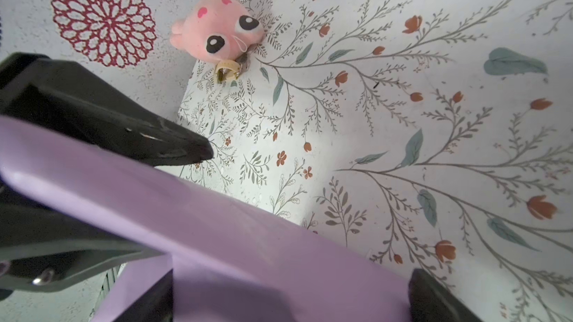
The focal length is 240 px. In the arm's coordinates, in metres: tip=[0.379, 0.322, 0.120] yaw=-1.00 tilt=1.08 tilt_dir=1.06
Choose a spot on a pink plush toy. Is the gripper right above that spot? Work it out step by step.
Pink plush toy: pixel (216, 33)
Where the gripper would land: (394, 272)
Gap right in the picture ~ -0.178 m
Gap up in the picture ~ 0.290 m
Picture right, in the arm's axes = (cos(yaw), sin(yaw)) = (cos(-1.00), sin(-1.00)) = (0.540, -0.841)
Picture up, in the arm's axes = (-sin(yaw), cos(yaw)) = (0.841, 0.540)
Move = gap right * picture right + gap up * picture up = -0.178 * (0.540, -0.841) + 0.290 * (0.841, 0.540) = (0.148, 0.306) m
Target = tip + move = (0.379, 0.322) + (0.148, 0.306) = (0.527, 0.628) m
Distance to move = sqrt(0.148**2 + 0.306**2) = 0.340 m
Lined up (within 0.02 m)? 0.340 >= 0.02, so no
